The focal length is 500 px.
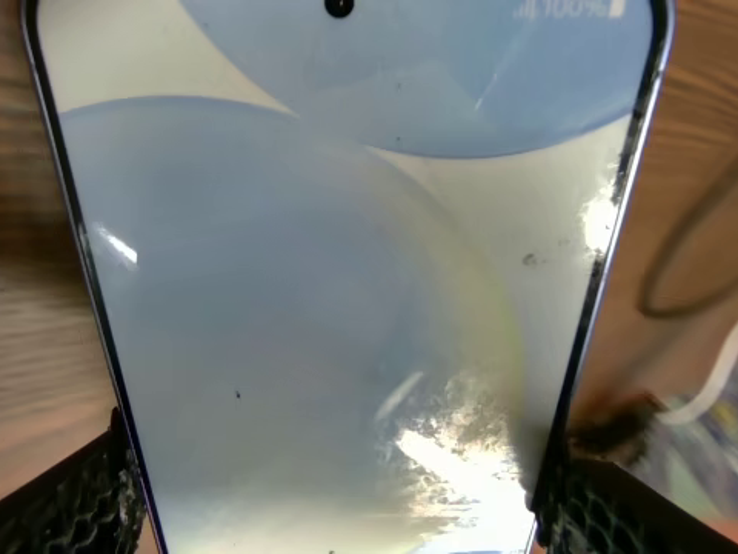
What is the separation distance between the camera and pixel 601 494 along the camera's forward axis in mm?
74

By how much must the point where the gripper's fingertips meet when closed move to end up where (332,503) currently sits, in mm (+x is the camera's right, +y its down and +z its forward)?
(-2, 8, -3)

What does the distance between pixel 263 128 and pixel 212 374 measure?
0.040 meters

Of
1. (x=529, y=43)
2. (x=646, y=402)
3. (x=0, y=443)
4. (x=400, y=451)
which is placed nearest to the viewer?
(x=529, y=43)

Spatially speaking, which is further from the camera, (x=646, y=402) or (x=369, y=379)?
(x=646, y=402)

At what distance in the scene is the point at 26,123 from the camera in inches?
2.92

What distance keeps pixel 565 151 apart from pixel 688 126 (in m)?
0.158

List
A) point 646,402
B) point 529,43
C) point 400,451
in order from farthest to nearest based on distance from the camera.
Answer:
1. point 646,402
2. point 400,451
3. point 529,43

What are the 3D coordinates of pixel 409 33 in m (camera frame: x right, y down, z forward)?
(0.005, -0.029, 0.060)

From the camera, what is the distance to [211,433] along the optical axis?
0.277 feet

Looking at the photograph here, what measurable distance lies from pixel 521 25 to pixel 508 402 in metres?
0.056

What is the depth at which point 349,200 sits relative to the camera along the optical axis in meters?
0.069

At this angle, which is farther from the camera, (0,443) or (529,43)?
(0,443)

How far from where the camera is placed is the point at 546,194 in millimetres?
69

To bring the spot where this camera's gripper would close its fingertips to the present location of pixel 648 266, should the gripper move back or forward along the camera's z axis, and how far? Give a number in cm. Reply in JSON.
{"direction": "forward", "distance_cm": 16.8}

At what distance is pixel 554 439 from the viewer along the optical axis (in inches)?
3.43

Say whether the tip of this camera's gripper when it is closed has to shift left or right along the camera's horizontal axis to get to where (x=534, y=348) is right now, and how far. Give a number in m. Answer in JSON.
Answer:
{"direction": "right", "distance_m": 0.030}

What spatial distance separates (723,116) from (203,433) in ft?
0.723

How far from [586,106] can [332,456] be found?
0.067 m

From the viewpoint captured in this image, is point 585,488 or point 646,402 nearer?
point 585,488

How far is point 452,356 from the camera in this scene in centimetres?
7.9

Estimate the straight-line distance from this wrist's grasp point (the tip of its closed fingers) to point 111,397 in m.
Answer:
0.065

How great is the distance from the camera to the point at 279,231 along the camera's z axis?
0.070m

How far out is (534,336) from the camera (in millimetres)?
78

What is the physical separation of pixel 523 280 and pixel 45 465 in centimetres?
12.6

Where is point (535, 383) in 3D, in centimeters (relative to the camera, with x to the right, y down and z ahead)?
(2.7, 1.7, 8.2)

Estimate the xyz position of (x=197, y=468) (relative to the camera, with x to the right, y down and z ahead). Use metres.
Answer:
(-0.031, 0.034, 0.087)
